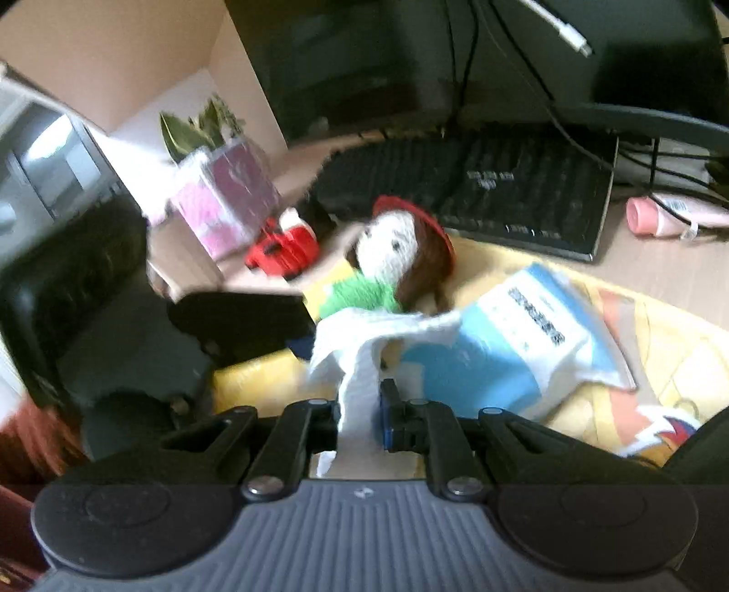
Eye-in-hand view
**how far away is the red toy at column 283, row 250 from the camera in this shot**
About 36.3 cm.

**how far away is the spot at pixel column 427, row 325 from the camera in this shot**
About 14.2 cm.

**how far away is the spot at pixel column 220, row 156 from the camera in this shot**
About 48.2 cm.

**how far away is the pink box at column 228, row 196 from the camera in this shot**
About 48.6 cm.

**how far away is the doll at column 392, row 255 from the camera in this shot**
About 22.9 cm.

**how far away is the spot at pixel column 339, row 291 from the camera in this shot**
About 25.1 cm.

